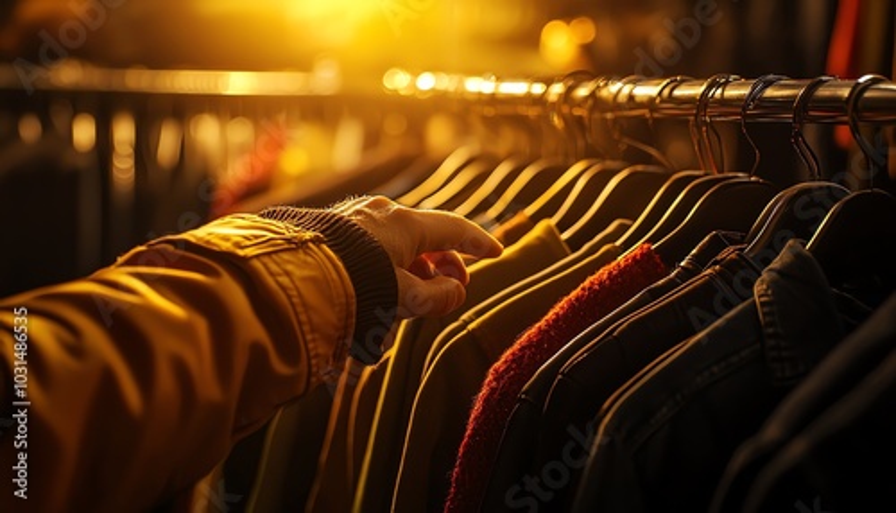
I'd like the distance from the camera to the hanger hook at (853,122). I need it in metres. 1.143 metres
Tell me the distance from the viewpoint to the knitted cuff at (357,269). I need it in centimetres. 122.1 centimetres
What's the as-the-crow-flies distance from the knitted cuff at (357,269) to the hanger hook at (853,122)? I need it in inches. 14.5 inches
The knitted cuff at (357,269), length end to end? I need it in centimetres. 11.9 centimetres
